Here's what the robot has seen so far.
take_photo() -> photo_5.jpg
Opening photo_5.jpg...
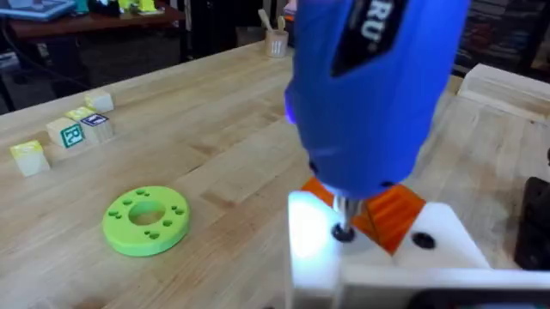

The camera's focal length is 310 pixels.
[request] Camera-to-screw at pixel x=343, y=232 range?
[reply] around 13.6 cm
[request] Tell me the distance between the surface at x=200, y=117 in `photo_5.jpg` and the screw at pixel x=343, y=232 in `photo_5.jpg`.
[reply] around 46.7 cm
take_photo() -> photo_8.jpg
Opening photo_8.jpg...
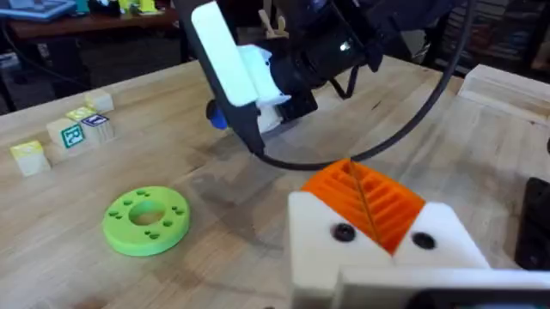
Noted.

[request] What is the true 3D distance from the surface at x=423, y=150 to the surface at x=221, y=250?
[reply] around 39.3 cm
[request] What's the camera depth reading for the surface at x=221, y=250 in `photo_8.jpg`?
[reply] around 34.3 cm
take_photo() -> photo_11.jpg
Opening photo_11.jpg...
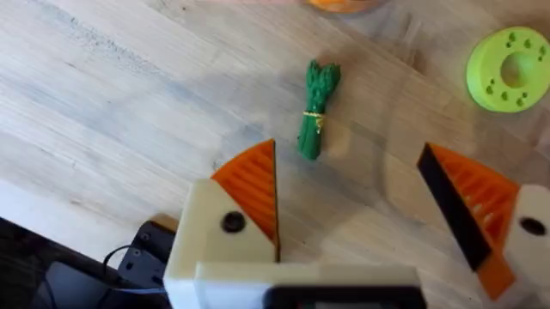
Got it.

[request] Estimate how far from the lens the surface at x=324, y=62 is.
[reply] around 34.6 cm
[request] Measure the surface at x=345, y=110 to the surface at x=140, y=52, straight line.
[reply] around 22.9 cm
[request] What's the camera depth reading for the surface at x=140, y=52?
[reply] around 33.0 cm
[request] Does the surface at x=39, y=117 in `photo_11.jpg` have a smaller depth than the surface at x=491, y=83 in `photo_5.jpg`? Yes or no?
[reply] yes
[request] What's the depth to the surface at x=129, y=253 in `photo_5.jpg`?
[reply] around 32.2 cm
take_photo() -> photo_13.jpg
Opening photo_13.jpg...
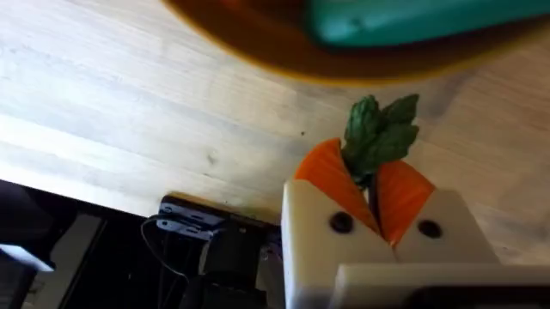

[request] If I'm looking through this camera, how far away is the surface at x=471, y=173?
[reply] around 26.8 cm
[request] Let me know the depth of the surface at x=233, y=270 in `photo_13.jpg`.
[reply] around 34.4 cm
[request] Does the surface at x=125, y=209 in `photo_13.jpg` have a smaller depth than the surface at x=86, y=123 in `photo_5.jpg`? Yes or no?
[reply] yes
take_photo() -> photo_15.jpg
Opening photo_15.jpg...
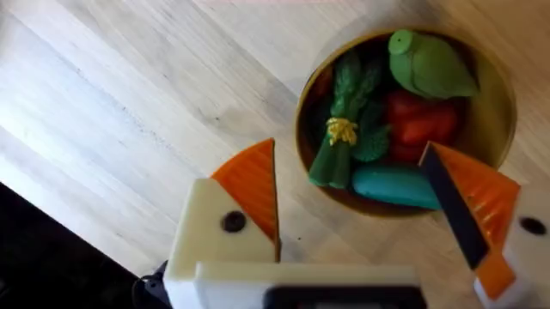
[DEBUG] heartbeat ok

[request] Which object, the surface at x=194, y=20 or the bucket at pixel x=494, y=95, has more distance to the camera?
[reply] the surface at x=194, y=20
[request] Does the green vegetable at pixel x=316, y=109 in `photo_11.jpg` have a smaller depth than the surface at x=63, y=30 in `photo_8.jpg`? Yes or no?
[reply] yes
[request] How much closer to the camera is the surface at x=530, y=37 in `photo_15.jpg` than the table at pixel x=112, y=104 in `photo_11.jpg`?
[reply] 6.3 cm
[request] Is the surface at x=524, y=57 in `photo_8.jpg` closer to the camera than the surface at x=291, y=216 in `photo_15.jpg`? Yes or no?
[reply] no
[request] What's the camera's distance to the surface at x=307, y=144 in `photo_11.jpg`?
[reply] around 33.5 cm
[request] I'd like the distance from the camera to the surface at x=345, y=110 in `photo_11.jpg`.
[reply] around 35.2 cm
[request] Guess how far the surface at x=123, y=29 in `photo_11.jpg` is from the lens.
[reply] around 32.7 cm
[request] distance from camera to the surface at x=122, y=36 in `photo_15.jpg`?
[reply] around 32.8 cm
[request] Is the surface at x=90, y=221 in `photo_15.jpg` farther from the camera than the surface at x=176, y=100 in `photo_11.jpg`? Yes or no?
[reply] yes
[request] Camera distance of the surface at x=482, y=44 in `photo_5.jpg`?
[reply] around 153.9 cm
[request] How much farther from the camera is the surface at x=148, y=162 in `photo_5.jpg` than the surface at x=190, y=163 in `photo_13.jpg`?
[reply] 14.7 cm
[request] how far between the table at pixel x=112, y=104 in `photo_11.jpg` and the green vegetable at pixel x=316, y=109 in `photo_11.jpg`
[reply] around 21.8 cm
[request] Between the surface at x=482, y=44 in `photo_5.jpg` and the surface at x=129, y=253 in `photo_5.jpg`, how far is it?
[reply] around 181.8 cm
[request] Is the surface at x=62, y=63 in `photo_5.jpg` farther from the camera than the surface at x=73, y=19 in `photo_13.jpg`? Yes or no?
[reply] yes
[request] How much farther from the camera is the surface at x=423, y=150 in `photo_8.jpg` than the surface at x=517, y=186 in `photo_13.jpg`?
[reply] 27.2 cm
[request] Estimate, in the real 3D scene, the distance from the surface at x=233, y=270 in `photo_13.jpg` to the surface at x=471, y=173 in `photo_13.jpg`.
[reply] around 25.2 cm
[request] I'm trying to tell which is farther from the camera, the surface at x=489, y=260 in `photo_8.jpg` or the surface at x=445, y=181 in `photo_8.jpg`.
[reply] the surface at x=445, y=181 in `photo_8.jpg`
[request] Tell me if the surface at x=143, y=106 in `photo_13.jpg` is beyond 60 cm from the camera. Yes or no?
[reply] no
